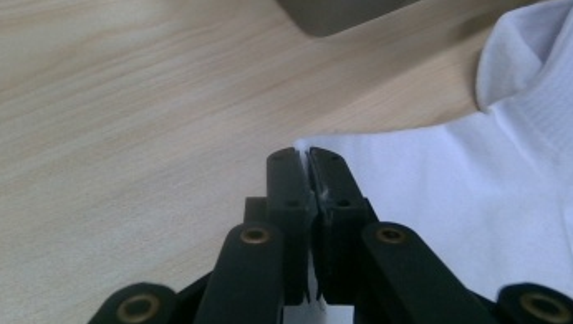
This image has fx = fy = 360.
**Question:** Not the pixel distance, the real one: how far is the point at (131, 233) from the point at (510, 142)?
**Answer:** around 173 mm

**Question:** Not the pixel distance, the real one: how far is the point at (459, 25) from the point at (438, 133)?
**Answer:** around 78 mm

**Question:** Not the pixel distance, the real one: how far is the point at (245, 154) from the point at (216, 4)?
**Answer:** around 78 mm

**Question:** the depth at the point at (459, 25)?
**Answer:** around 204 mm

**Question:** Looking at this photo, would you say the point at (510, 142) is nearer to the camera than the point at (131, 233)?
**Answer:** no

**Question:** Distance of the point at (438, 133) from camera < 84 mm?
**Answer:** no

**Question:** So which is further, the point at (245, 154) or the point at (338, 295)?
**Answer:** the point at (245, 154)

